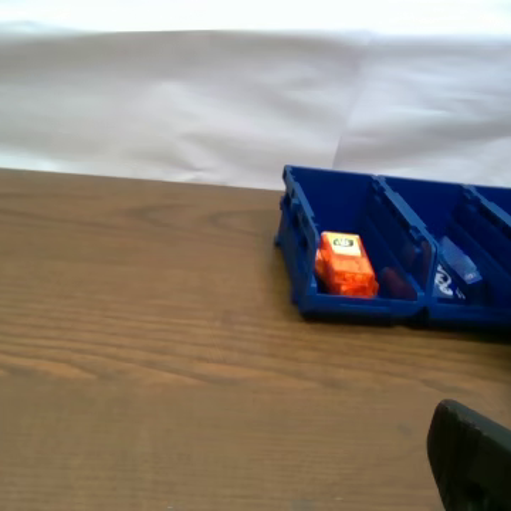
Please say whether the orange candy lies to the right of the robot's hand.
Yes
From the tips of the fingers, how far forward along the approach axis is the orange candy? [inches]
About 11.0 in
